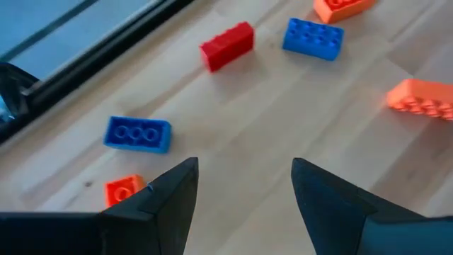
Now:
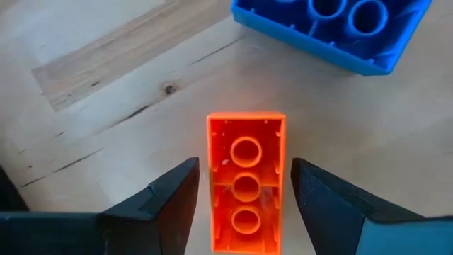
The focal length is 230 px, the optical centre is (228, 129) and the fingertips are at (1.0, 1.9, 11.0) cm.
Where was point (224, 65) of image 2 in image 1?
[111, 167]
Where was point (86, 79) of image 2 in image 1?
[48, 191]
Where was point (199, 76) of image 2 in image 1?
[101, 175]
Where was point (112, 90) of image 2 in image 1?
[60, 193]
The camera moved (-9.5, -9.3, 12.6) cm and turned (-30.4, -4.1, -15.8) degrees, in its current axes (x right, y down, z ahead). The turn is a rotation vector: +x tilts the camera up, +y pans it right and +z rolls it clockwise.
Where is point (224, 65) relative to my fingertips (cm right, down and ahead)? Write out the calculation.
Match in image 1: (111, 167)
Lens distortion: small
Without the rotation = (111, 167) rotated by (30.4, 4.1, 15.8) degrees = (133, 8)
Shift in x = 133 - 224 = -91 px
Pixels from centre = 133 - 228 = -95 px
Depth = (focal length * move right - pixels from centre * move ahead) / shift = (230 * (-9.5) - (-95) * 12.6) / (-91) = (-2185 - (-1197)) / (-91) = -988 / (-91) = 10.9 cm
Right of the camera = (x - centre x) * depth / focal length = (224 - 228) * 10.9 / 230 = -0.2 cm
Down from the camera = (y - centre y) * depth / focal length = (65 - 129) * 10.9 / 230 = -3.0 cm
Offset = (right, down, depth) - fingertips = (-0.2, -3.0, 10.9) - (1.0, 1.9, 11.0) = (-1.2, -4.9, -0.1) cm
Is that point where the fingertips would close? no
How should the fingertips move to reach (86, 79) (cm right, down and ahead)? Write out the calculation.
Match in image 1: (48, 191)
Lens distortion: small
Without the rotation = (48, 191) rotated by (30.4, 4.1, 15.8) degrees = (71, 17)
Shift in y = 17 - 79 = -62 px
Pixels from centre = 17 - 129 = -112 px
Depth = (focal length * move down - pixels from centre * move ahead) / shift = (230 * (-9.3) - (-112) * 12.6) / (-62) = (-2139 - (-1411.2)) / (-62) = -727.8 / (-62) = 11.7 cm
Right of the camera = (x - centre x) * depth / focal length = (86 - 228) * 11.7 / 230 = -7.2 cm
Down from the camera = (y - centre y) * depth / focal length = (79 - 129) * 11.7 / 230 = -2.5 cm
Offset = (right, down, depth) - fingertips = (-7.2, -2.5, 11.7) - (1.0, 1.9, 11.0) = (-8.2, -4.4, 0.7) cm
Is that point where the fingertips would close? no
